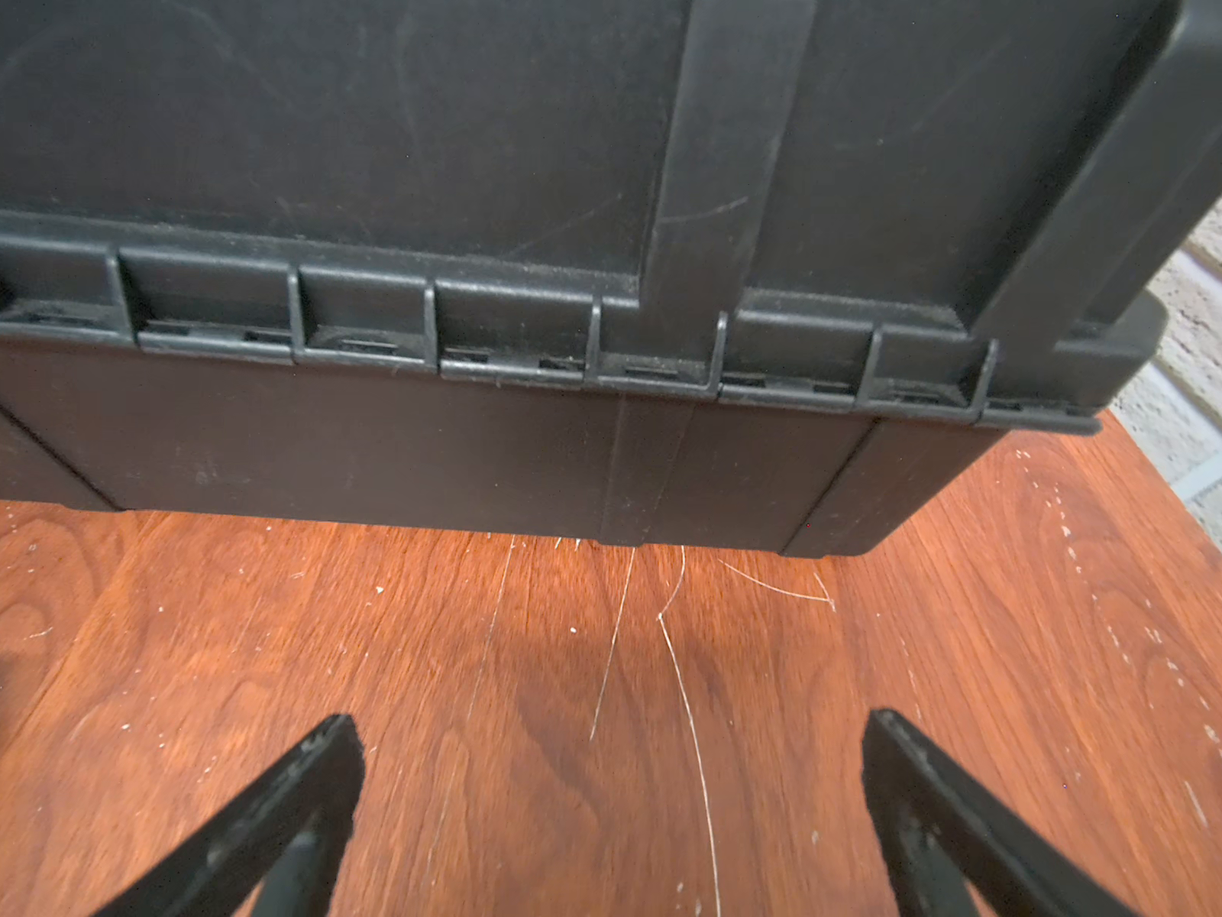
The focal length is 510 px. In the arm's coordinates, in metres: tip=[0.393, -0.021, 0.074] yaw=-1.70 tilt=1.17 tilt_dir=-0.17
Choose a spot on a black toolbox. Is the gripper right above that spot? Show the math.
Black toolbox: at (621, 272)
Spot straight below the gripper: (591, 800)
Offset right in the picture ≈ -0.006 m, after correcting for the viewing angle (in raw pixels, the point is right of the landing spot)
Offset up in the picture ≈ 0.064 m
Picture right, in the arm's axes = (cos(yaw), sin(yaw)) = (cos(-1.70), sin(-1.70)) = (-0.129, -0.992)
Picture up, in the arm's axes = (-sin(yaw), cos(yaw)) = (0.992, -0.129)
Move = offset right · picture right + offset up · picture up = -0.006 · (-0.129, -0.992) + 0.064 · (0.992, -0.129) = (0.064, -0.002) m
New position = tip + move = (0.393, -0.021) + (0.064, -0.002) = (0.457, -0.023) m
Length of the move = √(0.064² + (-0.002)²) = 0.064 m
Lined up (within 0.02 m)? 0.064 ≥ 0.02, so no
